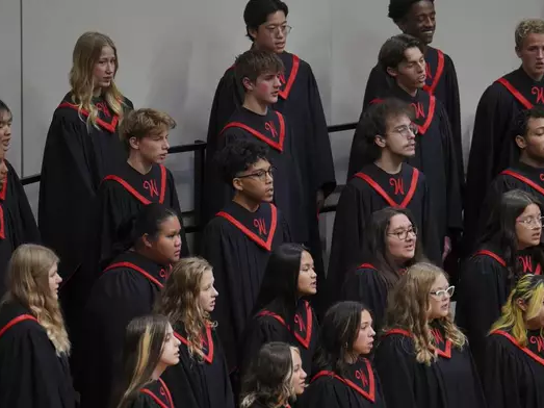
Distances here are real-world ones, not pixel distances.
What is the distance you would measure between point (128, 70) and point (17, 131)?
1.20 meters

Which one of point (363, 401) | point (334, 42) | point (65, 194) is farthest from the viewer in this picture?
point (334, 42)

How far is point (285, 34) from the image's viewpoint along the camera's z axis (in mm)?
19547

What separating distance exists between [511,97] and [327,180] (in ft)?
4.34

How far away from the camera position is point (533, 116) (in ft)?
62.4

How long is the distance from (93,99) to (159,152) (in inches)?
44.8

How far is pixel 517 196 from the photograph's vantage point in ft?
57.7

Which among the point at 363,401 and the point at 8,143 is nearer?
the point at 363,401

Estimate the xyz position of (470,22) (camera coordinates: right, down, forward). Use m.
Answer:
(1.28, -1.17, 22.91)

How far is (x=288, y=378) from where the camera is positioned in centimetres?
1434

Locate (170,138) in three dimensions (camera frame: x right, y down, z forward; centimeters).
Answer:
(-59, -38, 2064)

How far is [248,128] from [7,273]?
12.7ft

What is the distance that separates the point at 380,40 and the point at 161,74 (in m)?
1.95

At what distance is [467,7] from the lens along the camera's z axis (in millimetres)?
22908

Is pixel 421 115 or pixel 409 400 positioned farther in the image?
pixel 421 115

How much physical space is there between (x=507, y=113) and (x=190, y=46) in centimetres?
195

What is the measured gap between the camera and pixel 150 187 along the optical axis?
1761 centimetres

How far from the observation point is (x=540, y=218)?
17.5 meters

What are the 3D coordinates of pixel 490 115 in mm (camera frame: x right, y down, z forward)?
(1266, -515, 20533)

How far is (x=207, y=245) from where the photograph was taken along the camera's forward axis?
1730cm

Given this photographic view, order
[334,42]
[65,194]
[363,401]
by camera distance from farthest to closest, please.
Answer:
[334,42] > [65,194] > [363,401]

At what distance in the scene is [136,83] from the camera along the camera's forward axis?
2055 cm

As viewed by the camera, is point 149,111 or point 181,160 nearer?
point 149,111
